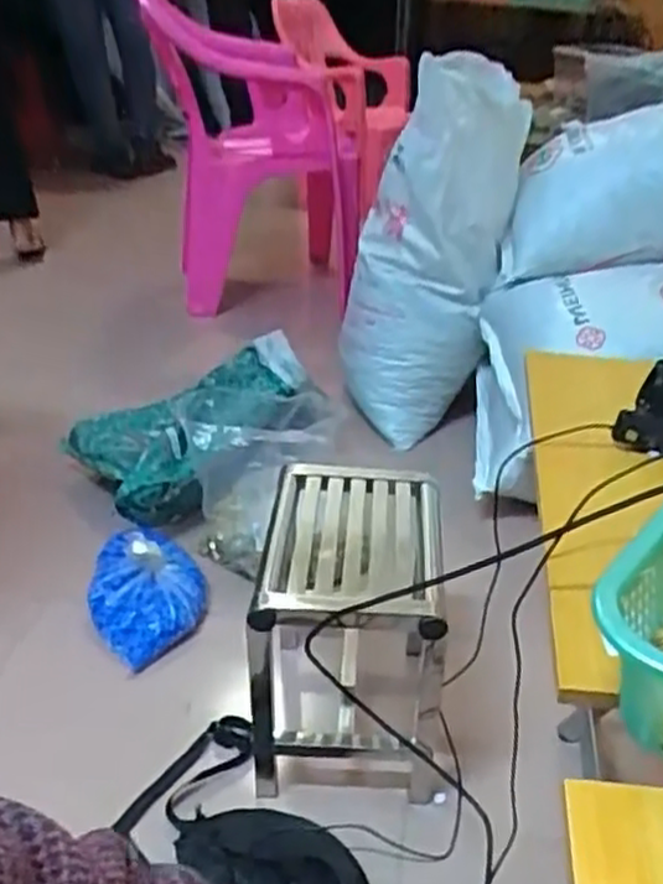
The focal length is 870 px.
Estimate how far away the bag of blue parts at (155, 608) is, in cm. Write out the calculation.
Edge pixels: (105, 542), (180, 643)
Real size ~ 19.5 cm
Size in pixels = sqrt((180 - 105)**2 + (643 - 542)**2) = 126 px
Depth = focal length * real size / size in pixels = 870 * 19.5 / 126 = 134.6 cm
